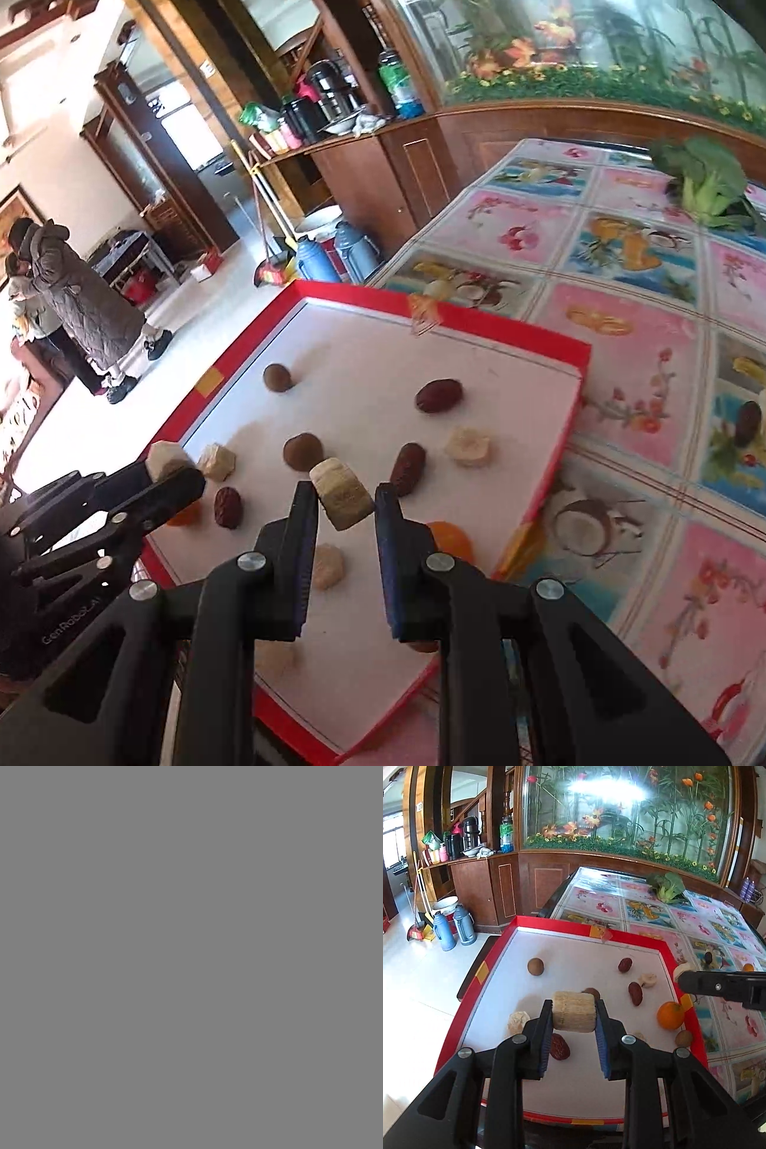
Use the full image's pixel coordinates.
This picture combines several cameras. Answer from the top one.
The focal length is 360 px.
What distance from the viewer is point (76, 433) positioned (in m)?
2.049

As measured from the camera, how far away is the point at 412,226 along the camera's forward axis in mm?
1450

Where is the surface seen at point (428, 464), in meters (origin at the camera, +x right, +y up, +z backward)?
(0.025, -0.045, -0.197)

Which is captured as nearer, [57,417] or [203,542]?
[203,542]

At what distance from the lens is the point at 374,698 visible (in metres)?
0.121

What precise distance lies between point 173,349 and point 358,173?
1684 mm

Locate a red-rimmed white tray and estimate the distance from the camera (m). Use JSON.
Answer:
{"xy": [527, 348], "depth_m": 0.218}

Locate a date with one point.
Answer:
[748,423]

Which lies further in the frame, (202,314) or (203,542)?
(202,314)

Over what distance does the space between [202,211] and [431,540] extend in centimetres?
365.1

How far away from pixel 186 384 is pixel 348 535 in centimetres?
194.7

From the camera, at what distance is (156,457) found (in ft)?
0.494

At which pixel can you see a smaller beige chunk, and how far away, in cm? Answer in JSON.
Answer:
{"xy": [341, 487], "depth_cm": 11.8}

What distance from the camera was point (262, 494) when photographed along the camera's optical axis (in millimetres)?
215

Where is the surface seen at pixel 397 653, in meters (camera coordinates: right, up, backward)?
(0.010, -0.124, -0.134)

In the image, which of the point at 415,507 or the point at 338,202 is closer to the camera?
the point at 415,507

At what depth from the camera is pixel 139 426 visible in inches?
68.59

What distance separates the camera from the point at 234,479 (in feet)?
0.750

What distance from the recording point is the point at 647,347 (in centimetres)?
19.9

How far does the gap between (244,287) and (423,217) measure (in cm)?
144.4
